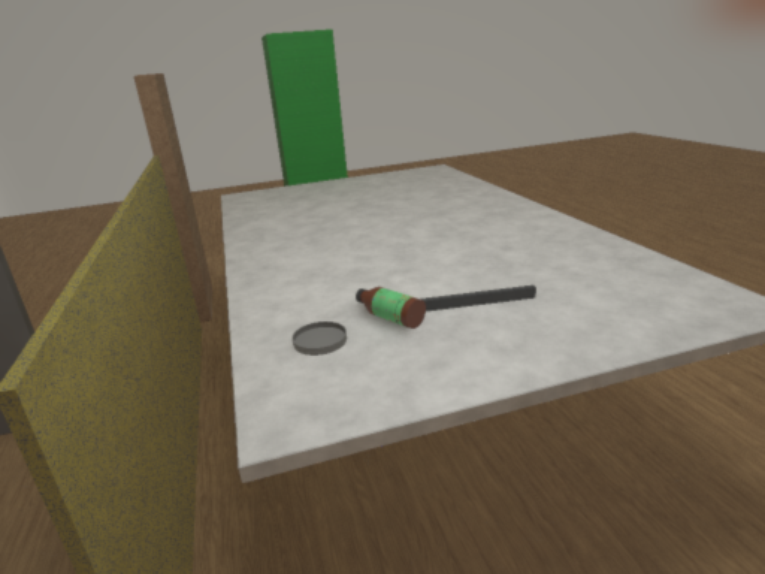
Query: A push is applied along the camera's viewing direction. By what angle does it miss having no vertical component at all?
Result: around 24°
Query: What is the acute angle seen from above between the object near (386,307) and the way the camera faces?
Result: around 45°
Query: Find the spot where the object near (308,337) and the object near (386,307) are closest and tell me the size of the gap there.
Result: around 6.7 centimetres
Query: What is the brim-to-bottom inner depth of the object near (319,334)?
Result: around 1.2 centimetres
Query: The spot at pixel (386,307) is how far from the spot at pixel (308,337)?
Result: around 15.8 centimetres
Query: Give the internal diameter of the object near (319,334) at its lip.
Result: around 9.8 centimetres
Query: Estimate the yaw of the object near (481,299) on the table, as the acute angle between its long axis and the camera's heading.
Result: around 85°
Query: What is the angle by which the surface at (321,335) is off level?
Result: around 1°
